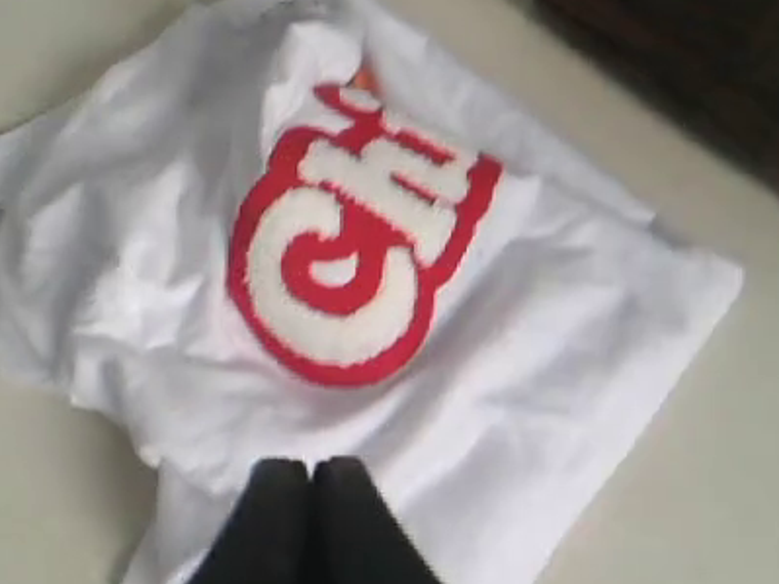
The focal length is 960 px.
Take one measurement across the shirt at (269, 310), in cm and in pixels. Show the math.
True size ≈ 29.9 cm
Opposite edges: (23, 125), (566, 533)
Size in the image = sqrt((566 - 23)^2 + (533 - 125)^2) = 679 px
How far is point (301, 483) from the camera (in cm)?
10.7
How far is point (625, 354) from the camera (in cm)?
39.1
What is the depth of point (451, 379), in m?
0.361
